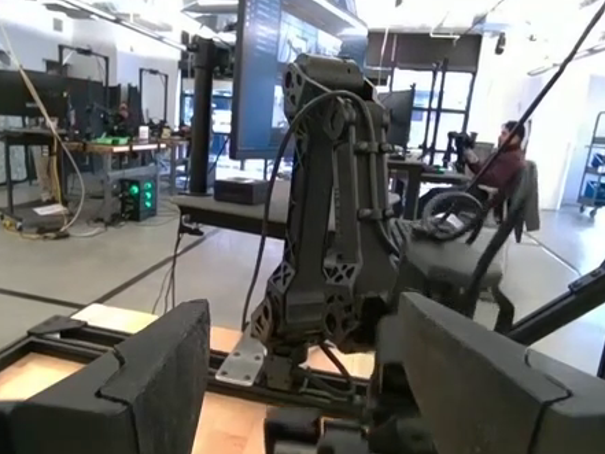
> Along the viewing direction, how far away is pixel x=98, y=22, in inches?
205.2 in
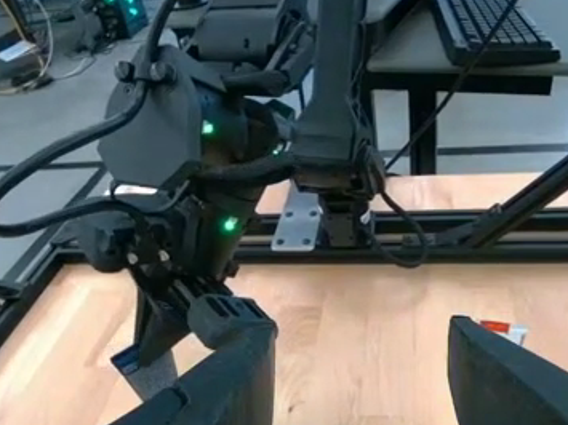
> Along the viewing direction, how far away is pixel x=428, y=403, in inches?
16.5 in
